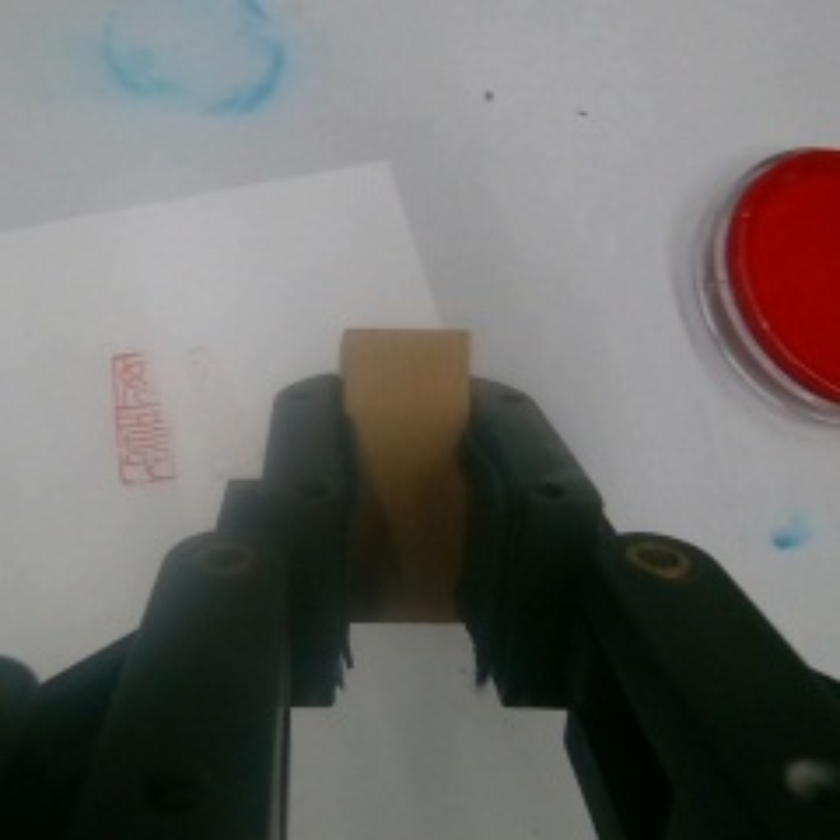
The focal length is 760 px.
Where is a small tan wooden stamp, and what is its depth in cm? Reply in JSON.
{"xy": [404, 502], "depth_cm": 9.8}
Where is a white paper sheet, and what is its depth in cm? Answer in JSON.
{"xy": [12, 579], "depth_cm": 17.0}
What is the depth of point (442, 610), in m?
0.098
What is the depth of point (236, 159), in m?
0.201
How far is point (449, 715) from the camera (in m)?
0.179
